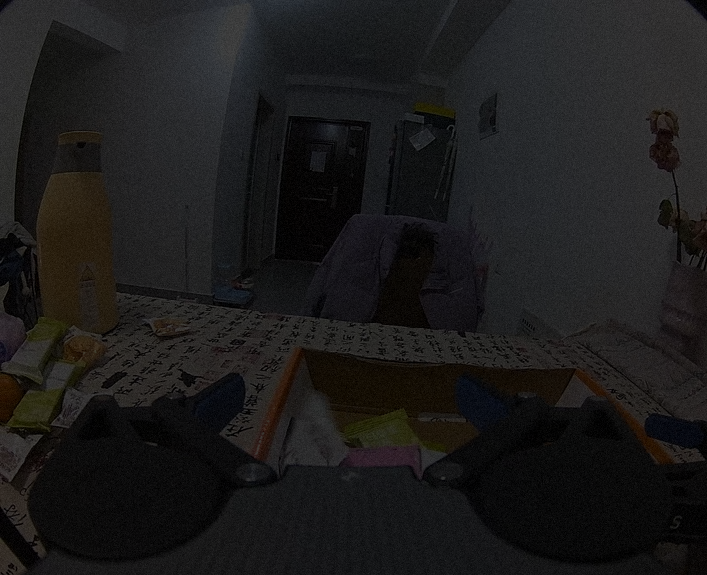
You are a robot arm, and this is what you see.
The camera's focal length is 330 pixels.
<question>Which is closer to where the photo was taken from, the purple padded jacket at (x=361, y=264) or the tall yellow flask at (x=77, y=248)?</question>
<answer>The tall yellow flask</answer>
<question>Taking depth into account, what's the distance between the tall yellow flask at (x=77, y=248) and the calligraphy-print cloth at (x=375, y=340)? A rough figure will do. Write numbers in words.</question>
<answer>Forty-eight centimetres</answer>
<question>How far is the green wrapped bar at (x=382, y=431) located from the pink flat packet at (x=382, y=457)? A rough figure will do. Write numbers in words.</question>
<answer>Five centimetres</answer>
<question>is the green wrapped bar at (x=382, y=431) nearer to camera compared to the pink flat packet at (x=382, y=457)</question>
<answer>No</answer>
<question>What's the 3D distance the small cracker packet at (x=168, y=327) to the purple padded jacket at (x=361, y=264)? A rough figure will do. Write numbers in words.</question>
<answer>Seventy-four centimetres</answer>
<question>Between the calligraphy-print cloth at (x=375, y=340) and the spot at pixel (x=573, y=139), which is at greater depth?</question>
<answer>The spot at pixel (x=573, y=139)</answer>
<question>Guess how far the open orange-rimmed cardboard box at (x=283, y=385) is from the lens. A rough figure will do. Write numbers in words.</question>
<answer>Twenty-five centimetres</answer>
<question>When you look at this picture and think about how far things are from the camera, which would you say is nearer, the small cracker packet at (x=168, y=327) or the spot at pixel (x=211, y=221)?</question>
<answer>The small cracker packet at (x=168, y=327)</answer>
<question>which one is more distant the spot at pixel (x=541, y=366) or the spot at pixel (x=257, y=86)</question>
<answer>The spot at pixel (x=257, y=86)</answer>
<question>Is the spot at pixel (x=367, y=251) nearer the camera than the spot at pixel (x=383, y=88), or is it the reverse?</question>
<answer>The spot at pixel (x=367, y=251)</answer>
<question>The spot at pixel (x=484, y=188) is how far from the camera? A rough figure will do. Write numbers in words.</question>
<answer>Two hundred five centimetres</answer>
